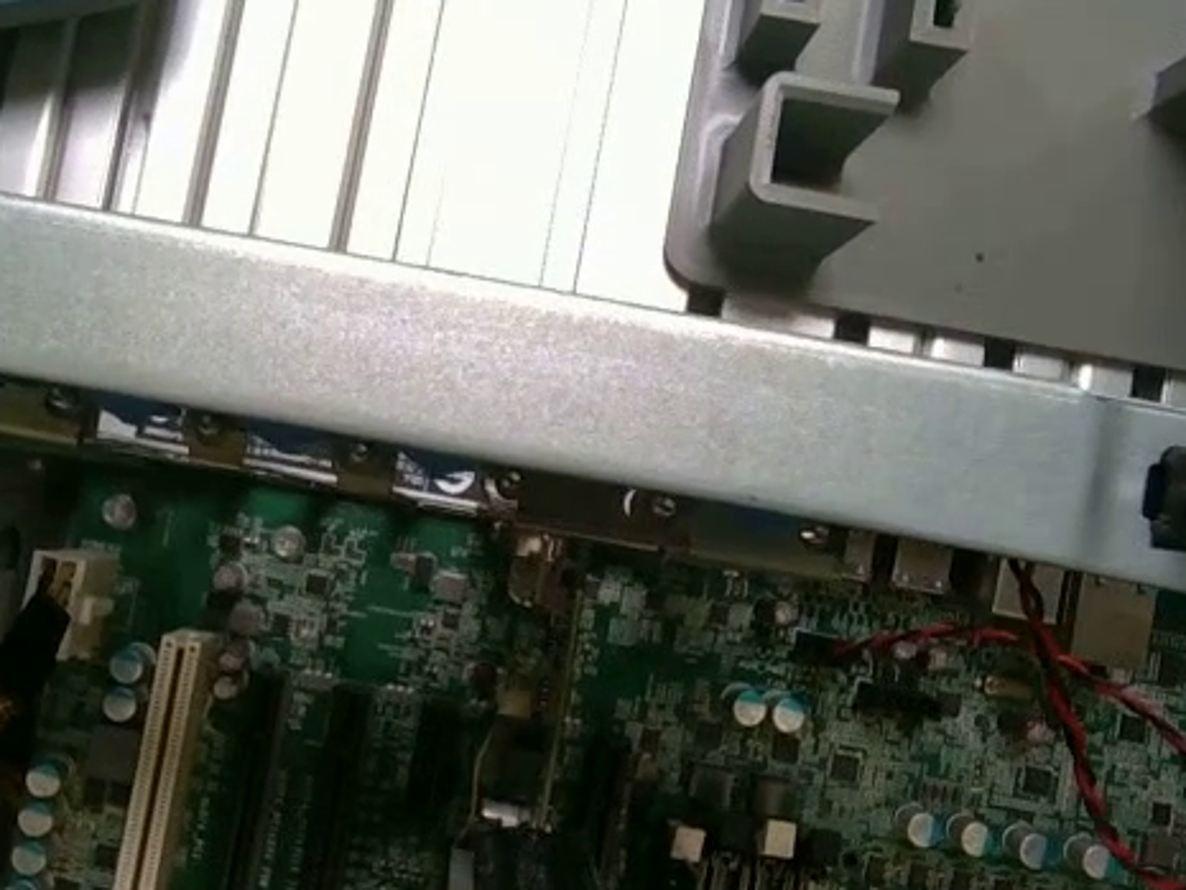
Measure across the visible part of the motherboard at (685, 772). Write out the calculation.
Actual span ≈ 24.8 cm
Endpoints: (34, 761), (1072, 780)
Span in pixels = √((1072 - 34)² + (780 - 761)²) = 1038 px
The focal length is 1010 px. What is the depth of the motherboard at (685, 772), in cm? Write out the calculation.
Distance = focal length · actual span / span in pixels = 1010 · 24.8 / 1038 = 24.1 cm
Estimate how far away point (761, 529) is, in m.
0.133
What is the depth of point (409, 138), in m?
0.258
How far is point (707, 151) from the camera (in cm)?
25.5
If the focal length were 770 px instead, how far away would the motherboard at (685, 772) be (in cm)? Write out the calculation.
Distance = focal length · actual span / span in pixels = 770 · 24.8 / 1038 = 18.4 cm
